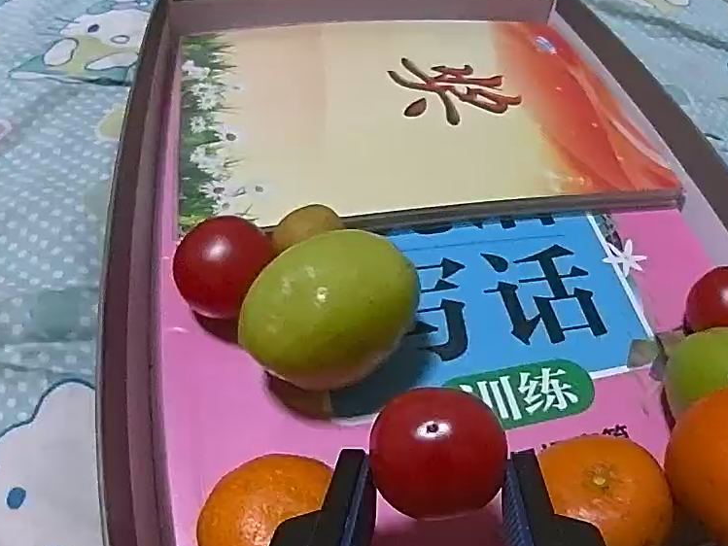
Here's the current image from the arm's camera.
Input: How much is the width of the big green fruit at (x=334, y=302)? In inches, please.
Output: I'd estimate 1.8 in.
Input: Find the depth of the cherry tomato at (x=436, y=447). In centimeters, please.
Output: Around 10.7 cm.
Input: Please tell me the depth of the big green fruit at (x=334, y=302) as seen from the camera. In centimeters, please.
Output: 14.5 cm or so.
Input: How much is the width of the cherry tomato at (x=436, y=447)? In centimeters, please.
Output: Looks like 2.7 cm.
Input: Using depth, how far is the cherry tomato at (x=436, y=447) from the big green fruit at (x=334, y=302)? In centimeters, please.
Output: Straight line: 5.3 cm.
